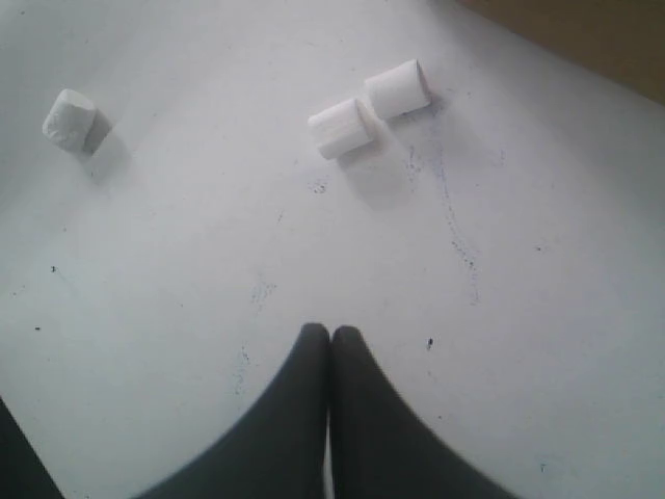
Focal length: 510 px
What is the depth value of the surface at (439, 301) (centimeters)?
~24.7 cm
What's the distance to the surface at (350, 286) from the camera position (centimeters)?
~25.8 cm
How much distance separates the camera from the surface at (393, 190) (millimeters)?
~255 mm
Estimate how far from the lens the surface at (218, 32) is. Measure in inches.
~11.2 in
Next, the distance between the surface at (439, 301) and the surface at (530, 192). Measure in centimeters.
~6.7 cm
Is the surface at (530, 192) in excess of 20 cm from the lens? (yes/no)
yes
